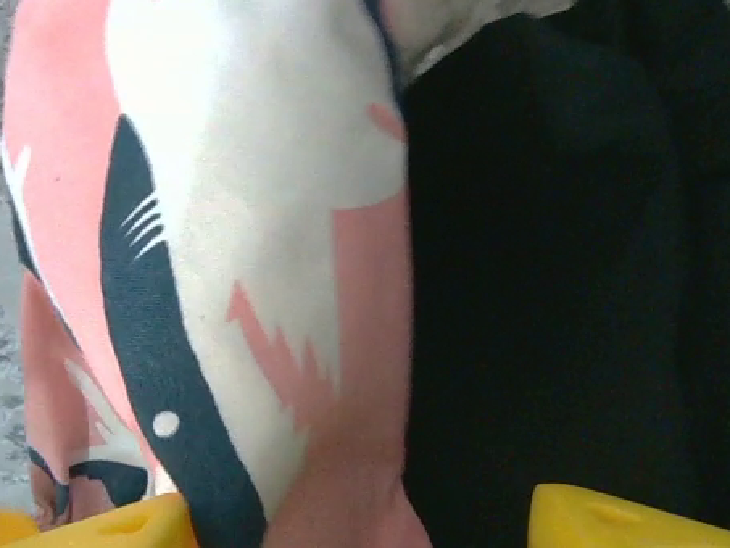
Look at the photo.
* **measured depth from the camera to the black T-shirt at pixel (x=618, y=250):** 12 cm
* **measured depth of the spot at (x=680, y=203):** 12 cm
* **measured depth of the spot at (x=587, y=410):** 11 cm
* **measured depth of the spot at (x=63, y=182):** 11 cm
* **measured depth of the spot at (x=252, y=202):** 9 cm
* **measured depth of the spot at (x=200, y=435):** 9 cm
